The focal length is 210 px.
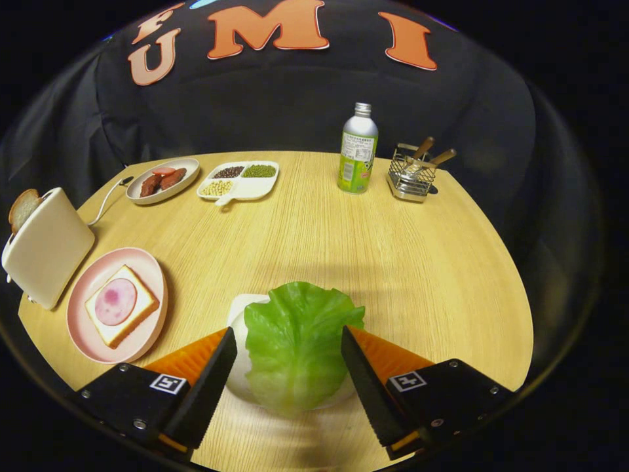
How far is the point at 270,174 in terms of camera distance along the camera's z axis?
416 millimetres

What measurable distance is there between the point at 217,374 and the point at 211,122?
78.7cm

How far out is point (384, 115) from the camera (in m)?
0.501

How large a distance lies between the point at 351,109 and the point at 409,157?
310mm

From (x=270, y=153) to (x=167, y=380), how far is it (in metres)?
0.582

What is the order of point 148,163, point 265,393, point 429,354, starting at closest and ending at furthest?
point 265,393 < point 429,354 < point 148,163

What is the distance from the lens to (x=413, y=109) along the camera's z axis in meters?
0.463

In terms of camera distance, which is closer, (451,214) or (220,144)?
(451,214)

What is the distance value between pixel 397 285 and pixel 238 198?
0.298m

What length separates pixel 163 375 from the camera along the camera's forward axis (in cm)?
5.5

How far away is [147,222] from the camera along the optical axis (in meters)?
0.324

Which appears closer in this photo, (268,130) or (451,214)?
(451,214)

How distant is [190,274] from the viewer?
0.249m

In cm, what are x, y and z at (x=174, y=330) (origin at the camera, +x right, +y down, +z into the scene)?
(-15.8, 12.5, 18.6)

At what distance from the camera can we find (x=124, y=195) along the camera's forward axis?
0.403 metres

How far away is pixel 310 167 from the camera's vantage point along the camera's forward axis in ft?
1.528

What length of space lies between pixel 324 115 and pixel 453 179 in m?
0.407

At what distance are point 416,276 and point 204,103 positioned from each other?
791mm

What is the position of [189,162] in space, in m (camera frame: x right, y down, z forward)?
(-0.325, -0.229, 0.471)

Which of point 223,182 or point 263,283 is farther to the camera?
point 223,182

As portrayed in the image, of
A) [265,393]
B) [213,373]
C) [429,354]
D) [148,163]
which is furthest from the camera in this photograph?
[148,163]

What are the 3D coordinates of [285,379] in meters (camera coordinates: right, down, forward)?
(-0.015, 0.106, 0.108)

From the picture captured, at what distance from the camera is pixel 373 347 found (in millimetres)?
107
